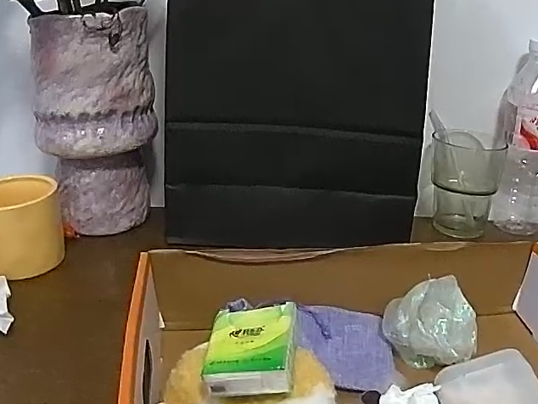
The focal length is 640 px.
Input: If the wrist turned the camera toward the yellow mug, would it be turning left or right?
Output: left
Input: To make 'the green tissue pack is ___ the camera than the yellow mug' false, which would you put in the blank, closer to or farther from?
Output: farther from
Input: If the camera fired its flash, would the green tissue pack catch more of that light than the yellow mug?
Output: yes
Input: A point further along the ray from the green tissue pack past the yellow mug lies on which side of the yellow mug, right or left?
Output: left
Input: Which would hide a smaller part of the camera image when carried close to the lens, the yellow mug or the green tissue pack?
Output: the green tissue pack
